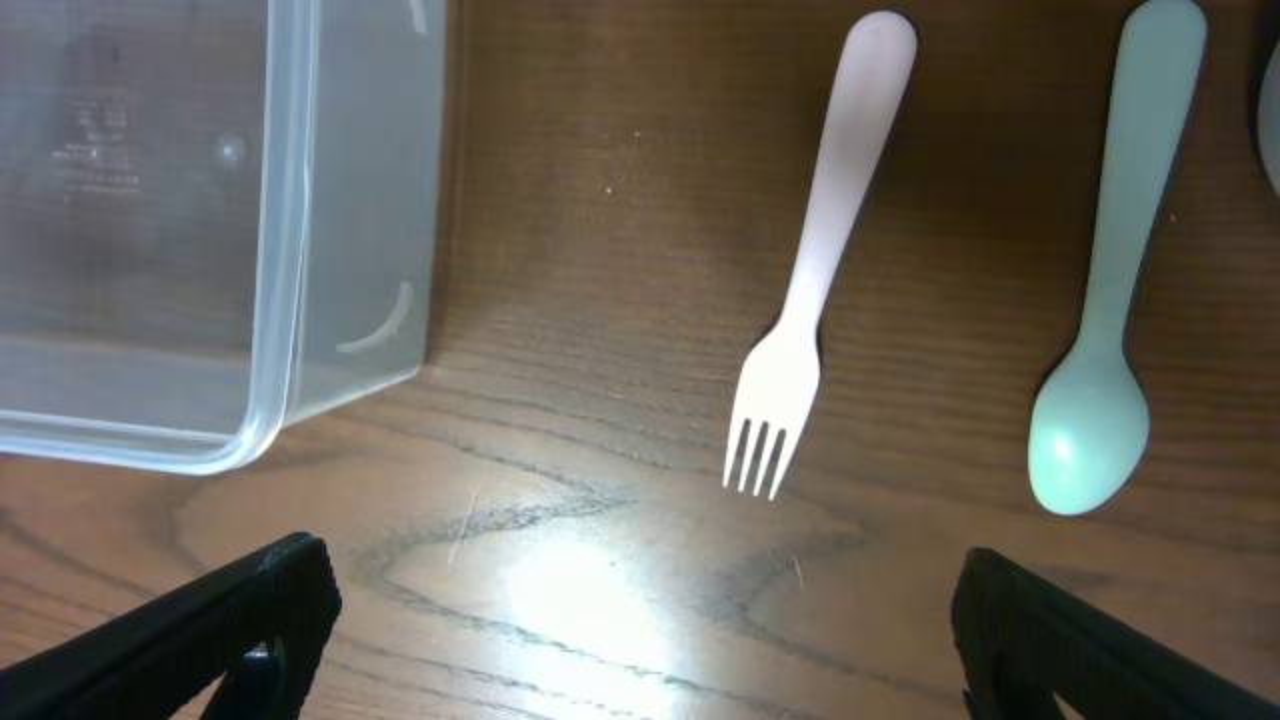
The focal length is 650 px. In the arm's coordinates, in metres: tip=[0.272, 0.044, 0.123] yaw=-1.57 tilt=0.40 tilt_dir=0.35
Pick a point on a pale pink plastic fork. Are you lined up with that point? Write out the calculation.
Pale pink plastic fork: at (775, 397)
Spot straight below the gripper: (692, 436)
Gap right in the picture ≈ 0.029 m
Gap up in the picture ≈ 0.015 m
Picture right, in the arm's axes = (cos(yaw), sin(yaw)) = (cos(-1.57), sin(-1.57)) = (0.001, -1.000)
Picture up, in the arm's axes = (-sin(yaw), cos(yaw)) = (1.000, 0.001)
Move = gap right * picture right + gap up * picture up = 0.029 * (0.001, -1.000) + 0.015 * (1.000, 0.001) = (0.015, -0.029) m
Goal = tip + move = (0.272, 0.044) + (0.015, -0.029) = (0.287, 0.015) m
Distance to move = sqrt(0.015^2 + (-0.029)^2) = 0.033 m
Lined up (within 0.02 m)? 0.033 >= 0.02, so no
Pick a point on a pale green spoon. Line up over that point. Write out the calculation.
Pale green spoon: at (1091, 419)
Spot straight below the gripper: (692, 436)
Gap right in the picture ≈ 0.125 m
Gap up in the picture ≈ 0.010 m
Picture right, in the arm's axes = (cos(yaw), sin(yaw)) = (cos(-1.57), sin(-1.57)) = (0.001, -1.000)
Picture up, in the arm's axes = (-sin(yaw), cos(yaw)) = (1.000, 0.001)
Move = gap right * picture right + gap up * picture up = 0.125 * (0.001, -1.000) + 0.010 * (1.000, 0.001) = (0.010, -0.125) m
Goal = tip + move = (0.272, 0.044) + (0.010, -0.125) = (0.282, -0.081) m
Distance to move = sqrt(0.010^2 + (-0.125)^2) = 0.125 m
Lined up before moving (within 0.02 m)? 0.125 >= 0.02, so no
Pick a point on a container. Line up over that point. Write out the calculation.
Container: at (221, 123)
Spot straight below the gripper: (692, 436)
Gap right in the picture ≈ -0.177 m
Gap up in the picture ≈ 0.115 m
Picture right, in the arm's axes = (cos(yaw), sin(yaw)) = (cos(-1.57), sin(-1.57)) = (0.001, -1.000)
Picture up, in the arm's axes = (-sin(yaw), cos(yaw)) = (1.000, 0.001)
Move = gap right * picture right + gap up * picture up = -0.177 * (0.001, -1.000) + 0.115 * (1.000, 0.001) = (0.115, 0.177) m
Goal = tip + move = (0.272, 0.044) + (0.115, 0.177) = (0.387, 0.221) m
Distance to move = sqrt(0.115^2 + 0.177^2) = 0.211 m
Lined up before moving (within 0.02 m)? 0.211 >= 0.02, so no
